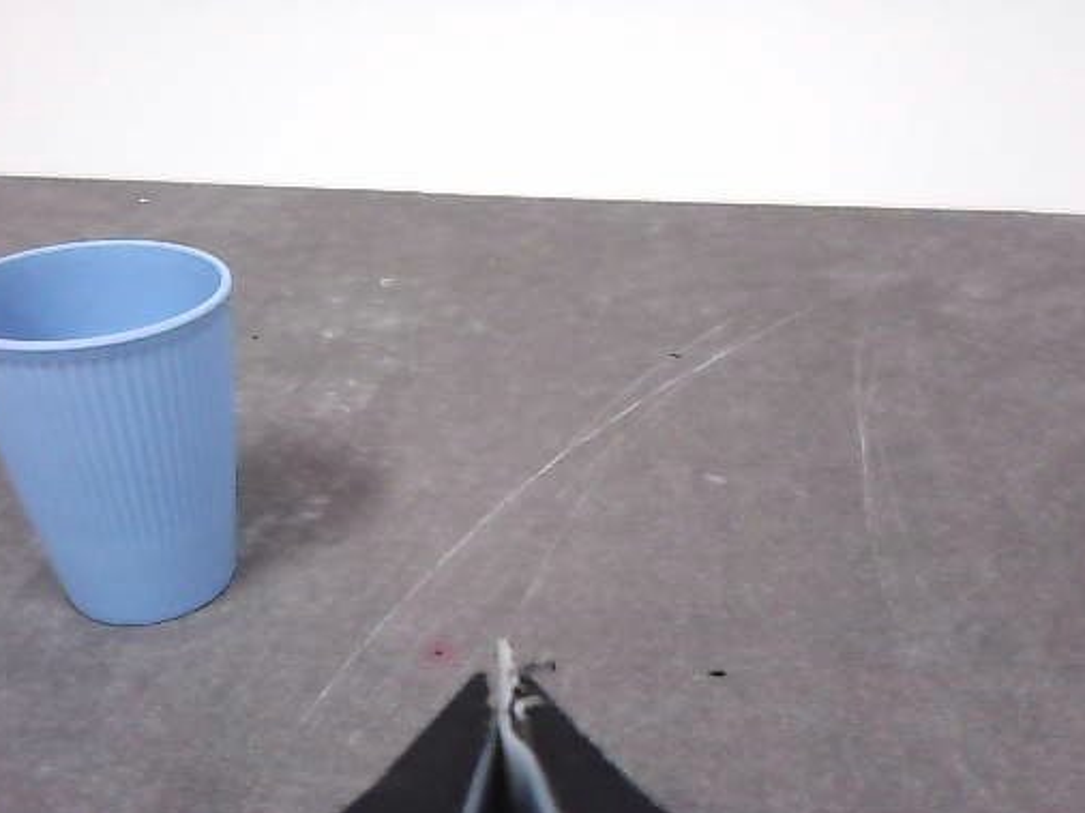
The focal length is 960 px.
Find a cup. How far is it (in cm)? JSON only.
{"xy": [112, 425], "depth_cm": 27.0}
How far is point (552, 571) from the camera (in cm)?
34.9
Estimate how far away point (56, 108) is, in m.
0.72
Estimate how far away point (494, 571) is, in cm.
34.8
